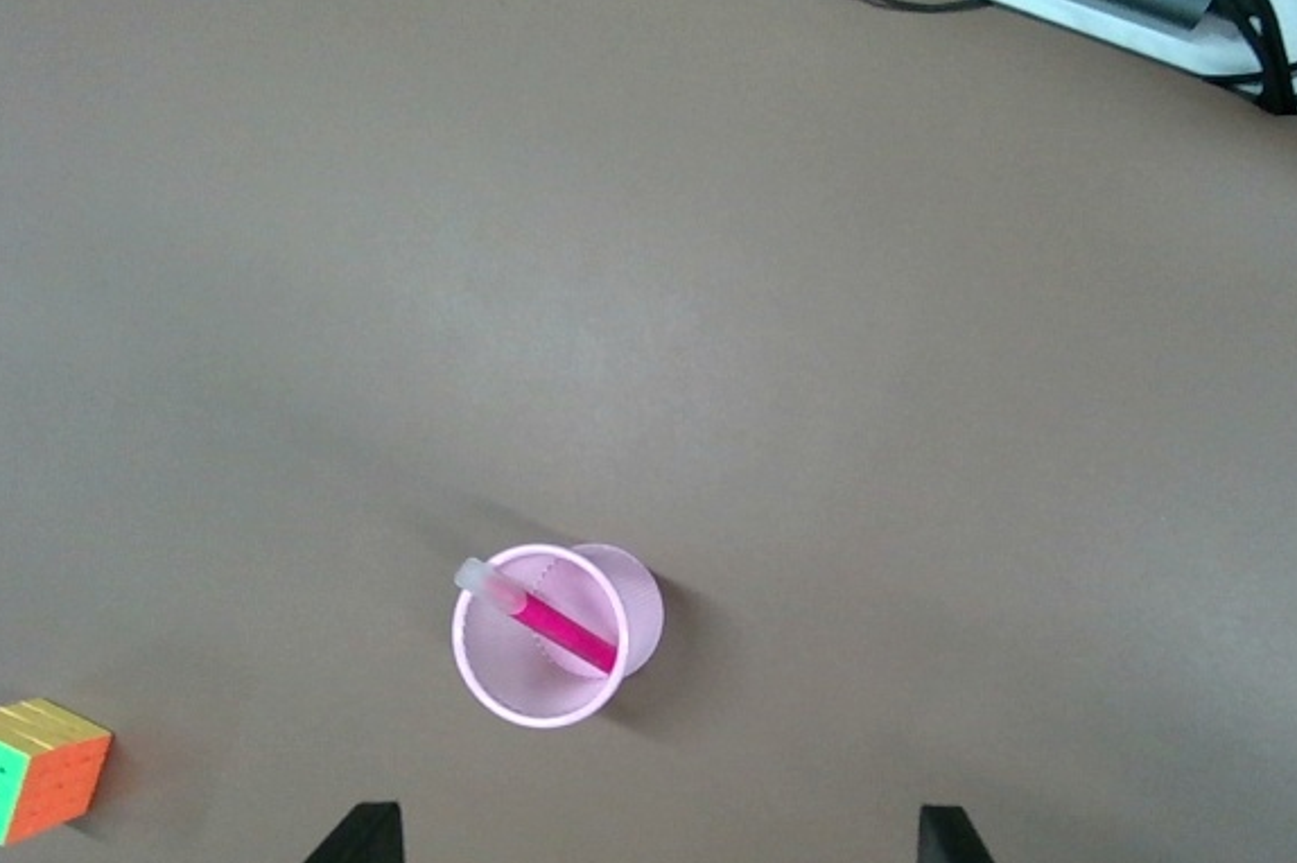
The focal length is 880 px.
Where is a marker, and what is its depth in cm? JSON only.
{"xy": [568, 631], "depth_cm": 46.4}
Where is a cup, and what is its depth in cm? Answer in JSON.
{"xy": [636, 597], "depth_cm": 45.8}
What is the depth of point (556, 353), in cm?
52.1
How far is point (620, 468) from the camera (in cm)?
51.7
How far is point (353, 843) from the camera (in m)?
0.132
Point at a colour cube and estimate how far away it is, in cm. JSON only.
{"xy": [44, 766], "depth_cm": 52.8}
